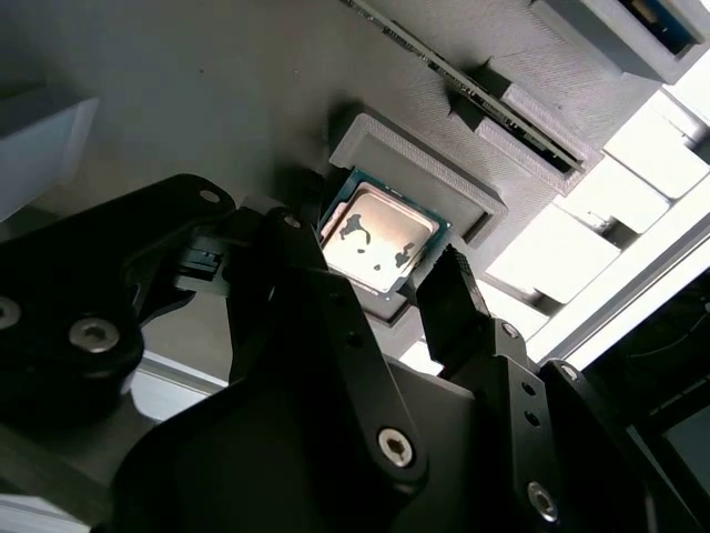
- At what distance from the camera does point (677, 57) appear? Answer in centimetres.
- The estimated depth of point (677, 57) from the camera is 10.5cm.
- Estimate the depth separation of point (650, 128) relative to point (537, 144). Answer in centimetres.
- Relative to point (537, 144), point (650, 128) is further back by 3.0cm.
- Which is nearer to the camera, would you say: point (67, 333) or point (445, 90)?
- Comparing point (67, 333) and point (445, 90), the smaller distance from the camera belongs to point (67, 333).
- Point (211, 147) is how far from the camera? Answer in centimetres.
- Along the camera's viewing axis, point (211, 147) is 13.9cm out.
- distance from point (677, 57) to point (642, 290)? Answer in centimetres.
- Point (677, 57) and point (642, 290) are 10.7cm apart.
- Could you check if point (642, 290) is closer to the camera than 9cm?
- nope
